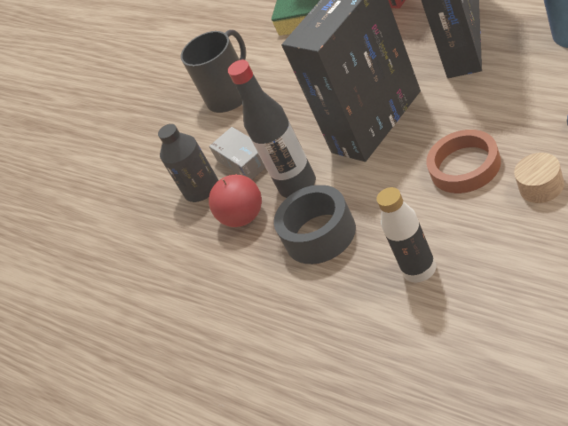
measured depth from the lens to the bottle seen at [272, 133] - 1.5 m.
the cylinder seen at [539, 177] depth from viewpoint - 1.4 m.
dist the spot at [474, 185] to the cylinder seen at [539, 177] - 0.1 m.
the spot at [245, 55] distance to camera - 1.8 m.
